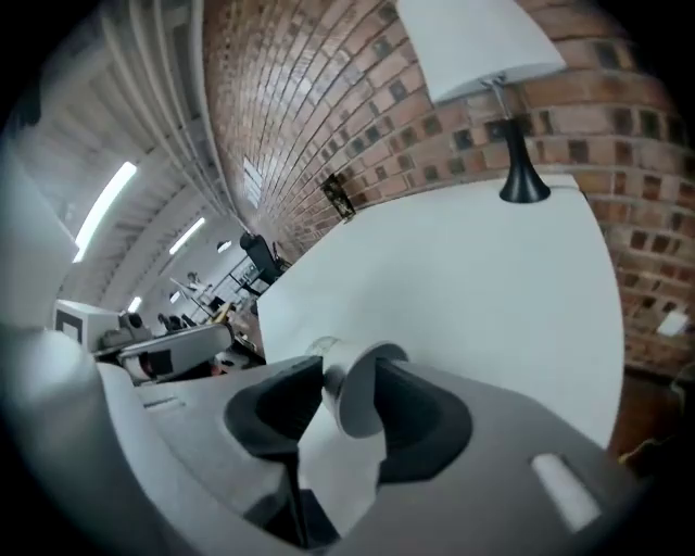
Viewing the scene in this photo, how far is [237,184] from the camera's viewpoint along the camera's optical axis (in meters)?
2.048

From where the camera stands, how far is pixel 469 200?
28.7cm

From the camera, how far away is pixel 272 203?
159.0cm

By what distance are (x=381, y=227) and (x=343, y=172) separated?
14.93 inches

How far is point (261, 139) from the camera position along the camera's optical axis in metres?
0.811

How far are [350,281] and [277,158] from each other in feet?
3.443

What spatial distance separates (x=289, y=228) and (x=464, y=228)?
1.868 metres

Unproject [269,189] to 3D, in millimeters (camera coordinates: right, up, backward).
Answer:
(-741, 812, -1344)

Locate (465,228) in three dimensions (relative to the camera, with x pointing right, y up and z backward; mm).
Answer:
(195, 81, -238)

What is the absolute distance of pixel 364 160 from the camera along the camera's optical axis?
0.519m

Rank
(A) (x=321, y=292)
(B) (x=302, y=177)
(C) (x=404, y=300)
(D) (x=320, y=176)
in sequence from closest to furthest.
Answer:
(C) (x=404, y=300) < (A) (x=321, y=292) < (D) (x=320, y=176) < (B) (x=302, y=177)

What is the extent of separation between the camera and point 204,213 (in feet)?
11.039

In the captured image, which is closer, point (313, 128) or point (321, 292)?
point (321, 292)

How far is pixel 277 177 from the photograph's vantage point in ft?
3.501

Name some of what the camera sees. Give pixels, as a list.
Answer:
- cup (353,405)

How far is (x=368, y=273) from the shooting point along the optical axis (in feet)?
1.016

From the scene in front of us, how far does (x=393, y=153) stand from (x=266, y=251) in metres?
1.620
